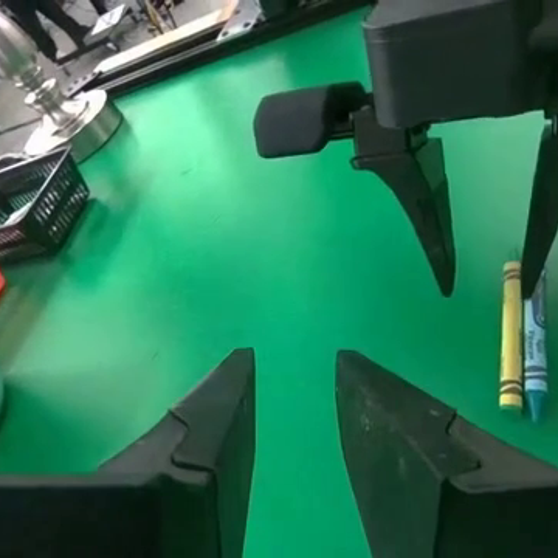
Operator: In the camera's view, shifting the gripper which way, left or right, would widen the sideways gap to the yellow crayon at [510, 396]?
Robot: left
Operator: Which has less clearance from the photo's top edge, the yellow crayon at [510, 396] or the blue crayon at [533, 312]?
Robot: the blue crayon
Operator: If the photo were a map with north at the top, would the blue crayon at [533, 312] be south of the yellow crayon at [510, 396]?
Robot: no
